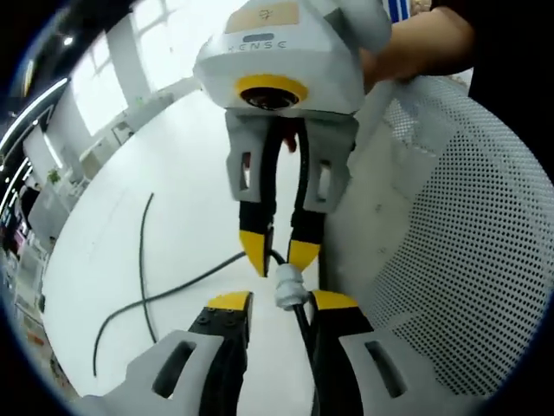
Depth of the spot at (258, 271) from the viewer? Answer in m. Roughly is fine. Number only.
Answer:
0.14
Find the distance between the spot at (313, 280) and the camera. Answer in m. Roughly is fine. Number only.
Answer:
0.22
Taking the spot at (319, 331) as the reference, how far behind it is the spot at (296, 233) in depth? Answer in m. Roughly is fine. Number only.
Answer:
0.06
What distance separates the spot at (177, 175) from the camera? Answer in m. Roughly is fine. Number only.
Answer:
0.43
